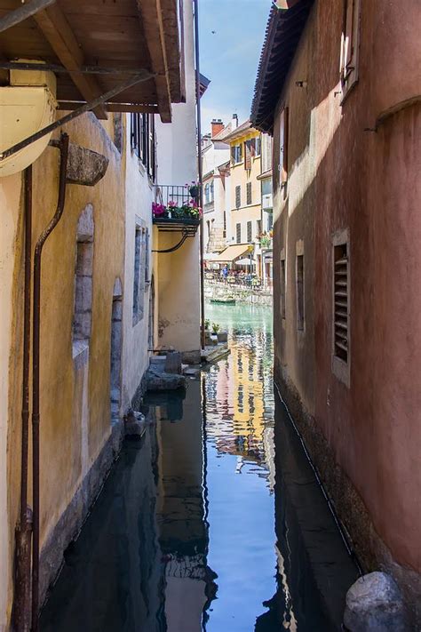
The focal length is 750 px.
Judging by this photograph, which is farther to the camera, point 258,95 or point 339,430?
point 258,95

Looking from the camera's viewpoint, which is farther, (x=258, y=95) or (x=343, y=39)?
(x=258, y=95)

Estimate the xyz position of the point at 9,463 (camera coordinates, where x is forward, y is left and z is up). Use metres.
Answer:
(4.59, 1.23, -0.90)

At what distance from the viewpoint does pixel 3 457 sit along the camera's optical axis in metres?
4.40

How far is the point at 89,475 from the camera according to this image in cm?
767

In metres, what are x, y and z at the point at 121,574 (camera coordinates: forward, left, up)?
(6.20, 0.74, -2.13)

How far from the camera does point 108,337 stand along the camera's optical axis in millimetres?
9695

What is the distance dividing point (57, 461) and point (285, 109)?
1023 centimetres

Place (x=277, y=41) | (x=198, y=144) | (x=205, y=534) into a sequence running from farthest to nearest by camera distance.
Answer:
1. (x=198, y=144)
2. (x=277, y=41)
3. (x=205, y=534)

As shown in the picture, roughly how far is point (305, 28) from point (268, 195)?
138 feet

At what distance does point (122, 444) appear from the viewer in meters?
10.6

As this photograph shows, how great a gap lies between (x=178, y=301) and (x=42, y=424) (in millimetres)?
14754

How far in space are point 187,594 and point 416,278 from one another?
9.95 feet

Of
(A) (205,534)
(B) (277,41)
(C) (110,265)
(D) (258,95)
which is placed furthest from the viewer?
(D) (258,95)

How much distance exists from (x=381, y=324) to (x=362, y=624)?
6.72 ft

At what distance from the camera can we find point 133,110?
602cm

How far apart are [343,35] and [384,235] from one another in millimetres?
3365

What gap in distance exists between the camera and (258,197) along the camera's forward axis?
56594 mm

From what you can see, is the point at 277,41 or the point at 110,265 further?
the point at 277,41

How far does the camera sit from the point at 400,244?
502 centimetres

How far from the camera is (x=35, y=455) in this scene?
500cm

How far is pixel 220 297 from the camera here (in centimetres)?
4769

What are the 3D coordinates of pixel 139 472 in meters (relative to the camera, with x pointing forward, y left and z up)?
(9.38, 0.89, -1.95)
